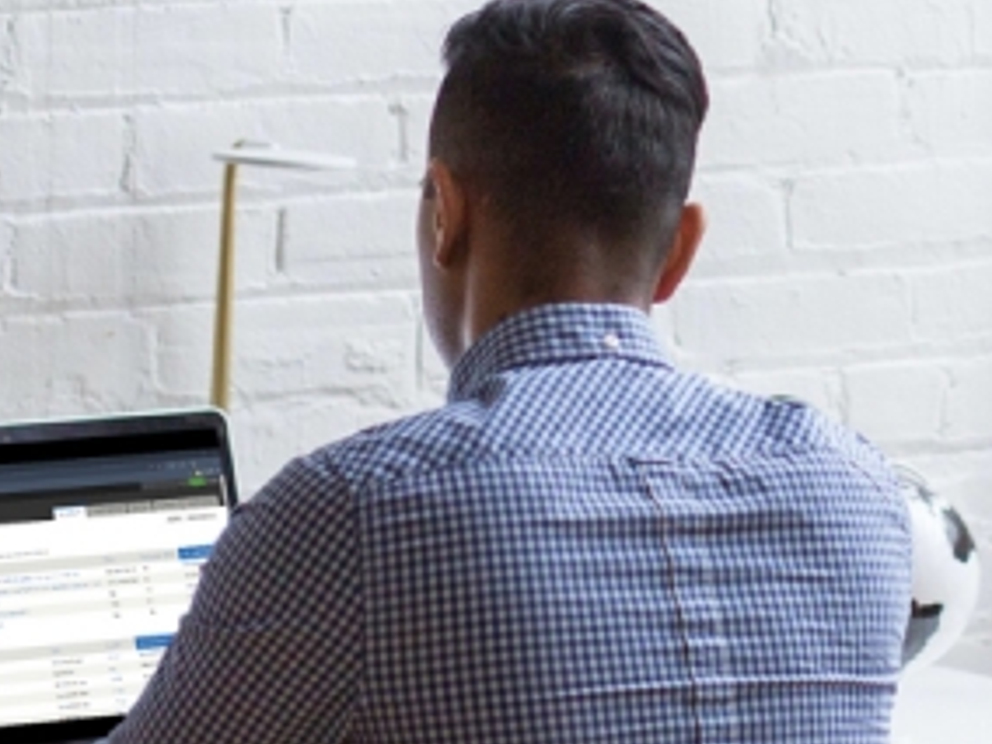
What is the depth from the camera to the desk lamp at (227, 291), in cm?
419.7
